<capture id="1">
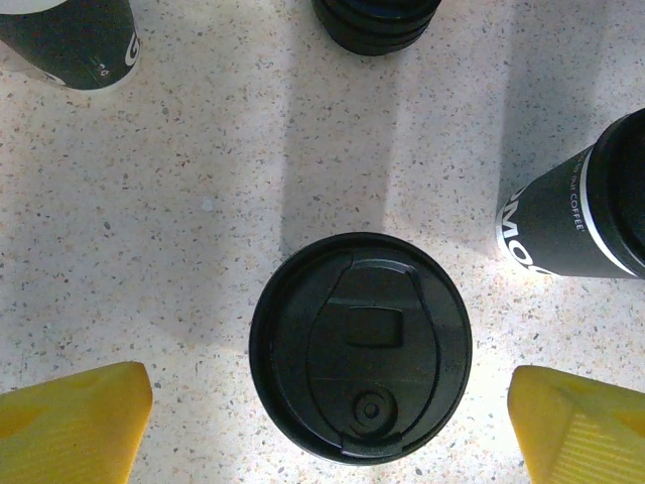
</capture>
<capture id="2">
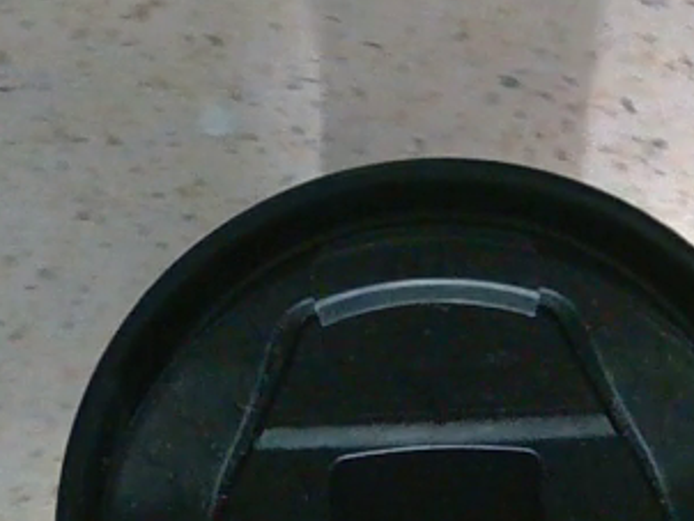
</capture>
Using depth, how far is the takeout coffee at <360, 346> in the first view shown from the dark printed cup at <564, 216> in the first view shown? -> That's roughly 5.4 inches.
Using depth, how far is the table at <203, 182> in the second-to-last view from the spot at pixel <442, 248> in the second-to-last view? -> About 6.8 inches apart.
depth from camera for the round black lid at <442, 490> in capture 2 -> Its depth is about 3.4 inches.
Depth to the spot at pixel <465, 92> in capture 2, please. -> It's 8.5 inches away.
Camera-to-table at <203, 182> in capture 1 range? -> 10.3 inches.
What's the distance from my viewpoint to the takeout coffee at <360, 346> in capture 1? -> Depth: 5.5 inches.
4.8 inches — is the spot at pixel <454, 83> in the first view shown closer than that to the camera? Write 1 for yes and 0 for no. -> 0
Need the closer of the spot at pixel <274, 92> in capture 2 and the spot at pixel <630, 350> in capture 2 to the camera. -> The nearer one is the spot at pixel <630, 350> in capture 2.
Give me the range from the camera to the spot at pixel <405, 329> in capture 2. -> The depth is 3.4 inches.
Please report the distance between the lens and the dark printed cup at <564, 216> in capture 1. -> Approximately 7.9 inches.
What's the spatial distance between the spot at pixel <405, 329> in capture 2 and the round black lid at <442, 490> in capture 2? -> Roughly 0.6 inches.
